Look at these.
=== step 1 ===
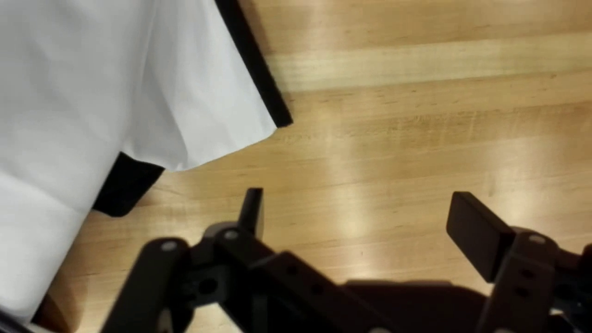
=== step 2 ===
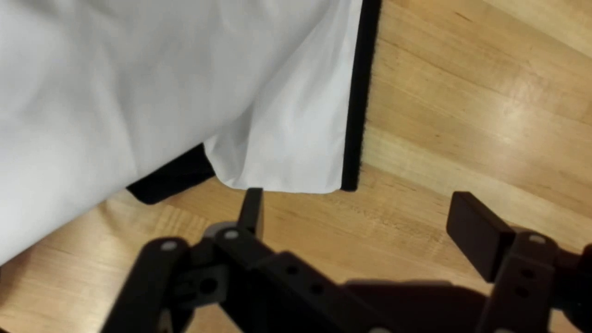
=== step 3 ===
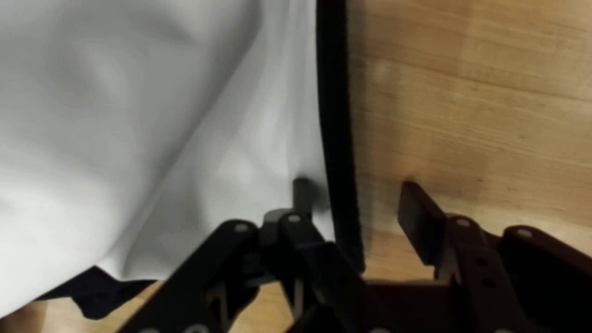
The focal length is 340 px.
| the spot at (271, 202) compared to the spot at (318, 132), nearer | The spot at (318, 132) |
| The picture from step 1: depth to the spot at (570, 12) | 25cm |
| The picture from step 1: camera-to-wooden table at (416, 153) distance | 28cm |
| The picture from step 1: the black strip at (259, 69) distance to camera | 23cm |
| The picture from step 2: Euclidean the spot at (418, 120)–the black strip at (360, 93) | 5cm |
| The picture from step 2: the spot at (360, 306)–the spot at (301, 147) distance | 17cm |
